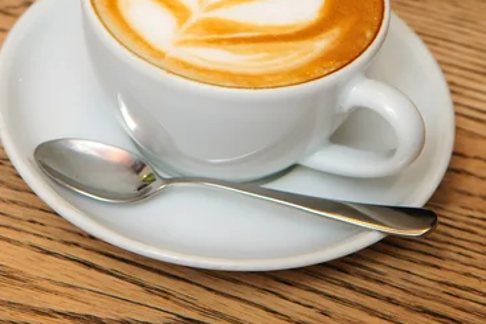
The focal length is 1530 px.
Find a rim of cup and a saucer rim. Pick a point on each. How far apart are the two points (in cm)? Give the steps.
Rim of cup: pixel (217, 87), depth: about 48.5 cm
Saucer rim: pixel (175, 255), depth: about 48.8 cm
Difference across the image: about 5.5 cm
Depth difference = 48.8 - 48.5 = 0.3 cm
Straight-line distance = sqrt(difference across the image^2 + depth difference^2) = sqrt(5.5^2 + 0.3^2) = 5.5 cm
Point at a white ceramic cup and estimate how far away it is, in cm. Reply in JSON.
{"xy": [250, 114], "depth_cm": 49.0}
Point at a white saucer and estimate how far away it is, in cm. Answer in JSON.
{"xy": [200, 214], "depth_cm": 51.6}
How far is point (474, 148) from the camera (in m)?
0.567
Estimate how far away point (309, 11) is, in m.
0.522
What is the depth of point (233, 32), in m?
0.511
